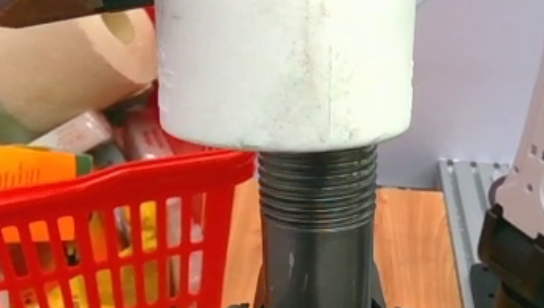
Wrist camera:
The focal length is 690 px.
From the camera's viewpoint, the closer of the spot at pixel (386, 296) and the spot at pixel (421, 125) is the spot at pixel (386, 296).
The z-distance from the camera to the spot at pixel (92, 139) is 59.5 cm.
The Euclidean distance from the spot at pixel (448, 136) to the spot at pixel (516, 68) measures 11.5 cm.
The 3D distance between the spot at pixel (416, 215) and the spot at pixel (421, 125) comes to 13.2 cm.
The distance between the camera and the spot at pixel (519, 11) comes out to 76.7 cm.
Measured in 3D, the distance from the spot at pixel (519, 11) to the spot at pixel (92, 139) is 48.3 cm.
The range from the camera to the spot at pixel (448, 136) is 85.2 cm.
